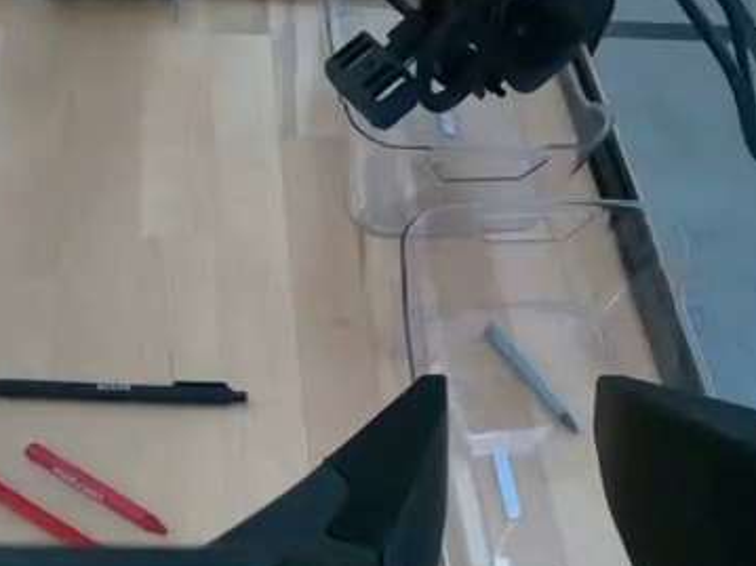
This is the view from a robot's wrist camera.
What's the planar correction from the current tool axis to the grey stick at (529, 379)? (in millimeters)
right by 43, then down by 154
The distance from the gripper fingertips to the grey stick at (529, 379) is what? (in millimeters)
346
